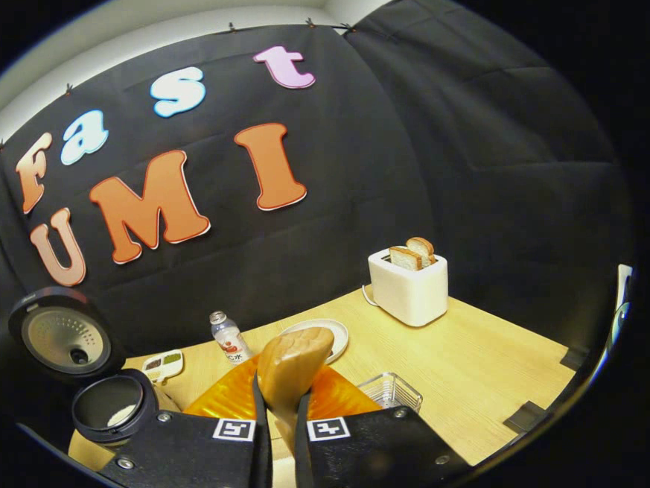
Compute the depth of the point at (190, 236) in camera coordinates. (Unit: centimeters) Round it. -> 61 centimeters
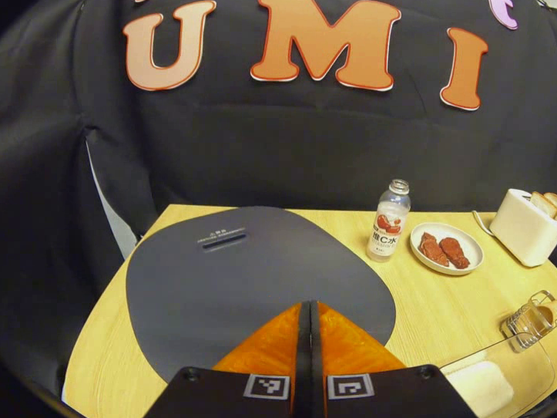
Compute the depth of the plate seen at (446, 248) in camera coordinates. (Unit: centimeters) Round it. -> 46 centimeters
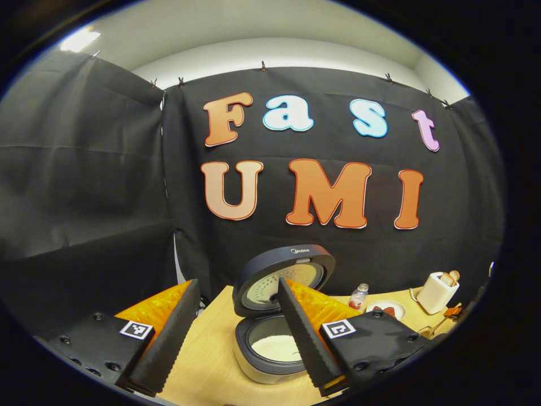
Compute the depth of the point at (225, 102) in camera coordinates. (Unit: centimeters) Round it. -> 77 centimeters
